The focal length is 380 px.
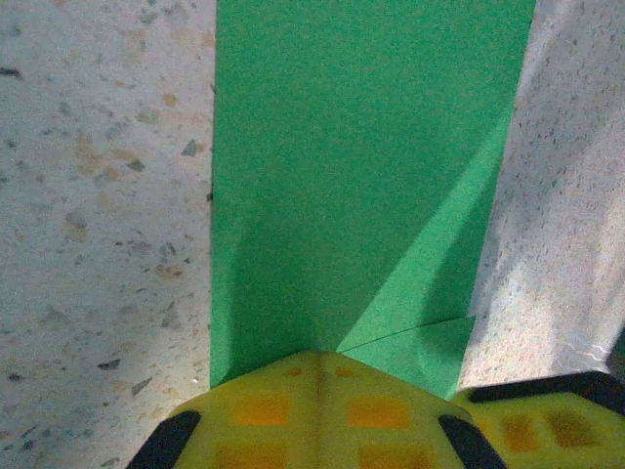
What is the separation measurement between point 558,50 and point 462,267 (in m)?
0.083

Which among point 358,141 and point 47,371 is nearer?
point 47,371

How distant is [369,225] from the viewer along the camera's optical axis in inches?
3.68

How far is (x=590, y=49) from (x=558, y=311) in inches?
5.69

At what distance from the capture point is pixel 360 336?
0.104 m

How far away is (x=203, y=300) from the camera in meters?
0.070

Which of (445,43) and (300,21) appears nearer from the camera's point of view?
(300,21)

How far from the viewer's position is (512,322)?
0.582 feet

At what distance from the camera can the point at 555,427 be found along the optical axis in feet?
0.303

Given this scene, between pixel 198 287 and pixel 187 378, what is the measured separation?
1.9 centimetres

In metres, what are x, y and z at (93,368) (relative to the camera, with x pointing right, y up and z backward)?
(-0.035, -0.022, -0.060)

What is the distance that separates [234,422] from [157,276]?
0.089ft

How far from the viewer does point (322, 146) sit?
77mm

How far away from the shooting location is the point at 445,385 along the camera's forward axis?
14.8cm

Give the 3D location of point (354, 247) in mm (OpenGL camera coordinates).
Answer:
(10, -3, -92)

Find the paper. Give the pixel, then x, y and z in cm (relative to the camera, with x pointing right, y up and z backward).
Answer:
(361, 176), at (1.1, 1.3, -8.7)

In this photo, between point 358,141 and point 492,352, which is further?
point 492,352

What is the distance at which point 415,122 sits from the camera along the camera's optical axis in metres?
0.093
